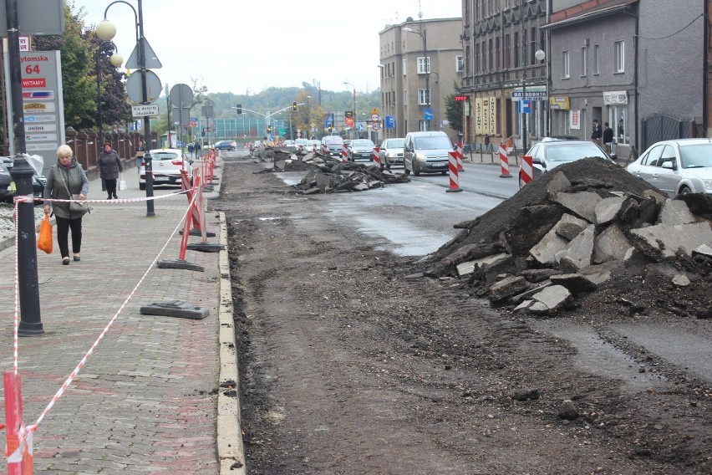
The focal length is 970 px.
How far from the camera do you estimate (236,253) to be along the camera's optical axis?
16.1 metres

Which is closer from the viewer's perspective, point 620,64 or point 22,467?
point 22,467

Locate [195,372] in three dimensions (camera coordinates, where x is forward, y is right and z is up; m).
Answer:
(7.20, -1.19, -1.00)

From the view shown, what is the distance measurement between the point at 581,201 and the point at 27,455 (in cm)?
934

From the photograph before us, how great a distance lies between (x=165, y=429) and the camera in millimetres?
5738

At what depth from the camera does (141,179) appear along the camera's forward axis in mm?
37375

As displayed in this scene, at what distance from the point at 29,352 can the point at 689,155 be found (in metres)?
14.0

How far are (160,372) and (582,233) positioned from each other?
558 centimetres

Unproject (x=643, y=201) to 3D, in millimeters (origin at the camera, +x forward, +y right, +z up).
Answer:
(11594, 3416, 433)

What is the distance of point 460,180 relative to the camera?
116 feet

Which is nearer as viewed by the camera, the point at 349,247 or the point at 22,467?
the point at 22,467

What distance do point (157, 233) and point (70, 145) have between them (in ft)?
79.6

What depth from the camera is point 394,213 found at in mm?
22469

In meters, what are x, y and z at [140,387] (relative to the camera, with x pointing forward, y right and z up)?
(6.69, -1.48, -1.03)

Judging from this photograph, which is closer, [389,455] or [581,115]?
[389,455]

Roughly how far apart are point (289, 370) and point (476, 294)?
11.5ft

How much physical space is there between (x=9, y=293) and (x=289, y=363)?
4.66m

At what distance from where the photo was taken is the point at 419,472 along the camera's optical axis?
524cm

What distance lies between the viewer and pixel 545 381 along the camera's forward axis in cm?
704

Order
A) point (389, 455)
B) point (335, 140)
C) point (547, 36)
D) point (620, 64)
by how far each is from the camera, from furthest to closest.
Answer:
point (335, 140) > point (547, 36) > point (620, 64) > point (389, 455)

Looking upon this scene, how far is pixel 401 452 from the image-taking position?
5586 mm

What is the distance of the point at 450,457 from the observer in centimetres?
550

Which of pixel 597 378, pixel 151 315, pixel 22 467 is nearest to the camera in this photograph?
pixel 22 467
